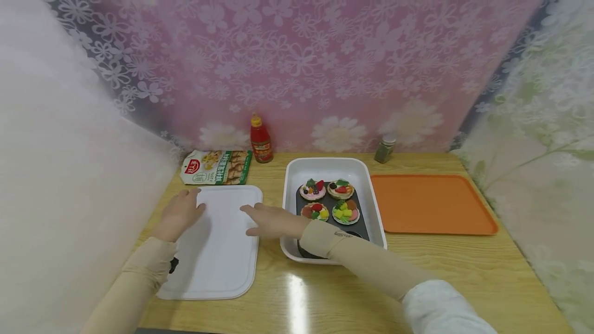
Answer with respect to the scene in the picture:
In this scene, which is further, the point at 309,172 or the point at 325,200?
the point at 309,172

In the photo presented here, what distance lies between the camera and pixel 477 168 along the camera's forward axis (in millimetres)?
695

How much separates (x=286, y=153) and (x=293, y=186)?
18.3cm

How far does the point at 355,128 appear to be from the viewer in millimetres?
736

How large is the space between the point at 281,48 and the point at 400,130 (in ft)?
1.55

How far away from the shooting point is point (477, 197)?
2.144 ft

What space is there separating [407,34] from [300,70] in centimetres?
25.0

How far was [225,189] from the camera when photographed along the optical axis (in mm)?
726

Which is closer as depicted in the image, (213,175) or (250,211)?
(250,211)

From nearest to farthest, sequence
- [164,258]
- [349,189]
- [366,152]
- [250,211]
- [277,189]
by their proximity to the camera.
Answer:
[164,258] < [250,211] < [349,189] < [277,189] < [366,152]

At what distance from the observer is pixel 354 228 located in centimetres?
57.8

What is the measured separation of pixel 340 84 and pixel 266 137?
28.4 centimetres

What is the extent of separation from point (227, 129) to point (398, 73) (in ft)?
1.77

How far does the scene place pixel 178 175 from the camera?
0.80 meters

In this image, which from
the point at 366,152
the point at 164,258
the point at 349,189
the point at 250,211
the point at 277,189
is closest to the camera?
the point at 164,258

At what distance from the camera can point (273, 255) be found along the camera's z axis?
0.56 meters

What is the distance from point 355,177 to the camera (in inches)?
28.67

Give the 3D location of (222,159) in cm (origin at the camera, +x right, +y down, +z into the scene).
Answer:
(-25.5, -3.0, 83.6)

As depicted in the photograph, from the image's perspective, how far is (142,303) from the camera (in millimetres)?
396

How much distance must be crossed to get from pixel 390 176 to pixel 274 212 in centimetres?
46.1

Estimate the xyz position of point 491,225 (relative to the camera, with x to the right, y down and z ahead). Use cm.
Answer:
(53.4, 17.3, 59.3)

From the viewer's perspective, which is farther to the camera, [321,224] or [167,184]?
[167,184]

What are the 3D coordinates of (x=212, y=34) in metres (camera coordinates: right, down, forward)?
(-0.172, -0.326, 0.491)
